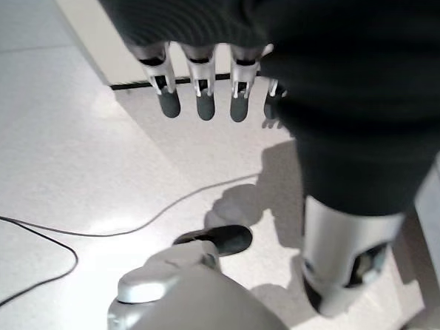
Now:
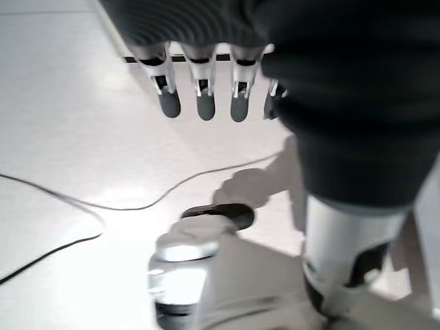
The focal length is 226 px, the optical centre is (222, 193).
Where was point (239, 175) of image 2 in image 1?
[231, 193]
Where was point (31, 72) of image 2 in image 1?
[16, 107]
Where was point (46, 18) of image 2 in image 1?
[31, 55]
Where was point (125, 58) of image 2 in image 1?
[111, 87]
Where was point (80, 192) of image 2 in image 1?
[67, 224]
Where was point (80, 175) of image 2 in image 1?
[66, 207]
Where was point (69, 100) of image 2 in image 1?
[55, 131]
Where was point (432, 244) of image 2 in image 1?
[439, 253]
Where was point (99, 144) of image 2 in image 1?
[86, 173]
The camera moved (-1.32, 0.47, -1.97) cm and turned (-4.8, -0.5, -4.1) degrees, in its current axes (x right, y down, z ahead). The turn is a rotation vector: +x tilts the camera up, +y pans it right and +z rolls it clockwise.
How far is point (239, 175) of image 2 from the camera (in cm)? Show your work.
Same point in image 1: (231, 193)
Lens distortion: small
Without the rotation = (231, 193) rotated by (4.8, 0.5, 4.1) degrees = (234, 175)
Shift in x = 234 - 239 = -5 px, too small to triangulate
Estimated depth ≈ 57.1 cm
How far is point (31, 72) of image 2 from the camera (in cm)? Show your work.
Same point in image 1: (16, 107)
Lens distortion: small
Without the rotation = (16, 107) rotated by (4.8, 0.5, 4.1) degrees = (19, 70)
Shift in x = 19 - 31 = -12 px
Pixels from centre = 19 - 222 = -203 px
Depth = (focal length * move right - pixels from centre * move ahead) / shift = (226 * (-1.32) - (-203) * (-1.97)) / (-12) = (-298.32 - 399.91) / (-12) = -698.23 / (-12) = 58.2 cm
